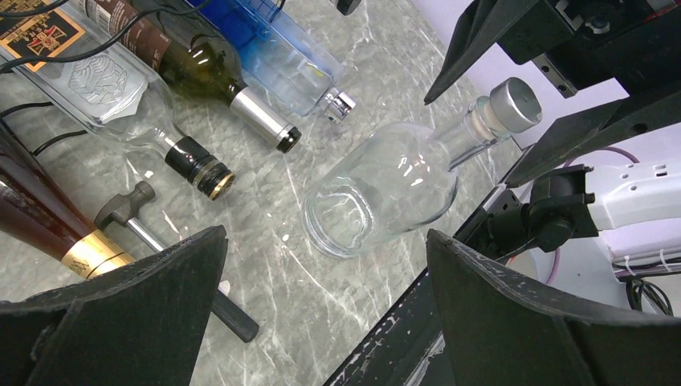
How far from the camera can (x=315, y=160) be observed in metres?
0.42

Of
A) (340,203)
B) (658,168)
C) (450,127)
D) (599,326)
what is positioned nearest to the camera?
(599,326)

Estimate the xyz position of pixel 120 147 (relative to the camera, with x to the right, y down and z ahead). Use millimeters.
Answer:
(-174, -38, 273)

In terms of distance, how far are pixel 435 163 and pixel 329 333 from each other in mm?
202

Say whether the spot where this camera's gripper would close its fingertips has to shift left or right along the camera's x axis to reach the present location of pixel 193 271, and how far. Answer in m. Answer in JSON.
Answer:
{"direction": "left", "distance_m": 0.043}

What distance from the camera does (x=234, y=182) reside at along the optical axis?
356 mm

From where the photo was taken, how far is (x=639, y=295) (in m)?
0.66

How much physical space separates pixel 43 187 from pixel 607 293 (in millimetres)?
822

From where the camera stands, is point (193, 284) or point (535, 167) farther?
point (535, 167)

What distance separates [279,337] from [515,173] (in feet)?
0.81

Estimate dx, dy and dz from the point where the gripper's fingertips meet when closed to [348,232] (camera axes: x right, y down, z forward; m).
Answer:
(0.014, 0.018, 0.181)

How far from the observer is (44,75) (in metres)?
0.24

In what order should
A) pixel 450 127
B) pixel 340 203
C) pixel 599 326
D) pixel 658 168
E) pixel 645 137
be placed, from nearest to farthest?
1. pixel 599 326
2. pixel 450 127
3. pixel 340 203
4. pixel 658 168
5. pixel 645 137

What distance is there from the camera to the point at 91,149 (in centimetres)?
30.2

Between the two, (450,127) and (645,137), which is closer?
(450,127)

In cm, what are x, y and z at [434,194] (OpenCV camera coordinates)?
(7.4, -0.1, 27.1)

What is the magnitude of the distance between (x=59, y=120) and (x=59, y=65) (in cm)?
7.6

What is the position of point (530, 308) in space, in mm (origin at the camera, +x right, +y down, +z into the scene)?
(39, 23, 71)

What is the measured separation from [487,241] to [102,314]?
50.3 centimetres

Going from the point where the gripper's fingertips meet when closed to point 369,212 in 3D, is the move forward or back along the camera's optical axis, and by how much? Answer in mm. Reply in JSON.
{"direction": "forward", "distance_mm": 152}

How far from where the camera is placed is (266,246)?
34.8cm

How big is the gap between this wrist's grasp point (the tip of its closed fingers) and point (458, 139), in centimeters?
13.4

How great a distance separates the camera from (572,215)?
40.2 centimetres

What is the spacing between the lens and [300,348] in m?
0.33

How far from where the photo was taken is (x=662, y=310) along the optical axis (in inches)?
27.27

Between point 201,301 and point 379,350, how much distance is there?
0.29 metres

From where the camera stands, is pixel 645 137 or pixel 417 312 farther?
pixel 645 137
